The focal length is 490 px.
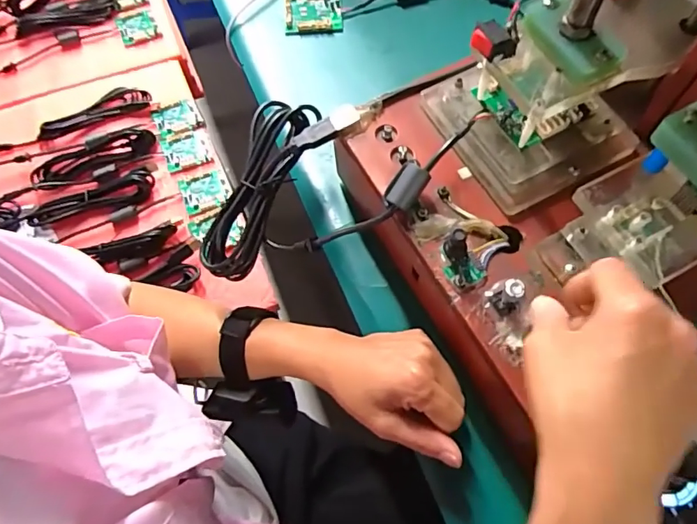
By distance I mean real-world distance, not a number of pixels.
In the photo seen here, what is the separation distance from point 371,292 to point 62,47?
680 mm

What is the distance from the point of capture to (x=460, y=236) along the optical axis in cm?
28.3

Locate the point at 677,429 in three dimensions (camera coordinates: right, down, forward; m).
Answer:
(0.134, 0.068, 0.200)

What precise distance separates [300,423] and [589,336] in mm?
436

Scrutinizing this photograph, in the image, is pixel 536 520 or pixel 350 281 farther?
pixel 350 281

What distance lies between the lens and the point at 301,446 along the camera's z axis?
56.6 cm

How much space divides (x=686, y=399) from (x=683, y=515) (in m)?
0.089

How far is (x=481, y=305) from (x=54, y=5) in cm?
82.6

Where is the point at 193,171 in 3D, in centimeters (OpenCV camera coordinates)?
(-20.4, -11.8, 64.5)

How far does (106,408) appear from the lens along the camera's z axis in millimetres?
265

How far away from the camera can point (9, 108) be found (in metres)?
0.708

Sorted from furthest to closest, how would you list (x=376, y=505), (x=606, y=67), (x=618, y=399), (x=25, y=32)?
(x=25, y=32), (x=376, y=505), (x=606, y=67), (x=618, y=399)

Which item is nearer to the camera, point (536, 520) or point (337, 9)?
point (536, 520)

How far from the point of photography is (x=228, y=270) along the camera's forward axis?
1.180ft

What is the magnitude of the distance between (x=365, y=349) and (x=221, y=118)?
1242 mm

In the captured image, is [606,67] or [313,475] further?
[313,475]

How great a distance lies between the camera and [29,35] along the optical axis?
0.756 metres

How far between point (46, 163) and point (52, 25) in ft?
0.890

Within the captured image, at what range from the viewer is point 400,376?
30.0 cm

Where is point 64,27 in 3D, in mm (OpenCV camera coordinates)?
(-436, -360, 755)

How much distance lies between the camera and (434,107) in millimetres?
351

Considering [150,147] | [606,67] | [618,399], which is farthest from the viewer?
[150,147]

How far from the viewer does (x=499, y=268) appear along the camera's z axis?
0.997ft
